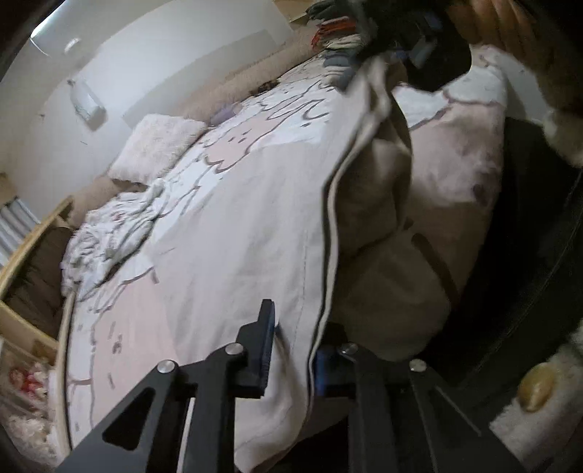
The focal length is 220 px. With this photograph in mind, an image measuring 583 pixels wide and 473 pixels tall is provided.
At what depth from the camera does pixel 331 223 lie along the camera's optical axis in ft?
0.30

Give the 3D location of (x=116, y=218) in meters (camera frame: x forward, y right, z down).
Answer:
(0.574, -0.569, -0.102)

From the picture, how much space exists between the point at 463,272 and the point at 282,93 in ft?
2.68

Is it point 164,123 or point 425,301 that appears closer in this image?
point 425,301

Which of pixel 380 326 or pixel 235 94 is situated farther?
pixel 235 94

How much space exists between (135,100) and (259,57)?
2.648 ft

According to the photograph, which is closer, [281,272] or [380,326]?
[380,326]

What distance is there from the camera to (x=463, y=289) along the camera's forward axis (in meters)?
0.12

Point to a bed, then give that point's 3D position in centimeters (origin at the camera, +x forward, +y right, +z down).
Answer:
(456, 175), at (14.1, 13.9, -6.1)

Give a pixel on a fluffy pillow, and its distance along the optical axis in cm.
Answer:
(157, 148), 73.3 cm

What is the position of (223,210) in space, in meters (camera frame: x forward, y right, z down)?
(0.264, -0.081, -0.047)

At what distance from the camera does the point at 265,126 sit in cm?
49.0

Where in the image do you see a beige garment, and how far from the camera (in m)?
(255, 232), 0.202 m

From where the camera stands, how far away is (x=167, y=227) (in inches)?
16.38

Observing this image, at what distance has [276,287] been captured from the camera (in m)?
0.15

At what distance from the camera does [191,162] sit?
0.65 m

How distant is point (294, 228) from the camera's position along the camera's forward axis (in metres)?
0.18

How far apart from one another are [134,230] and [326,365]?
53.8cm

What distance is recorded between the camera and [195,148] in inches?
29.67

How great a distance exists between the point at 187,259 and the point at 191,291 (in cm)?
5.2
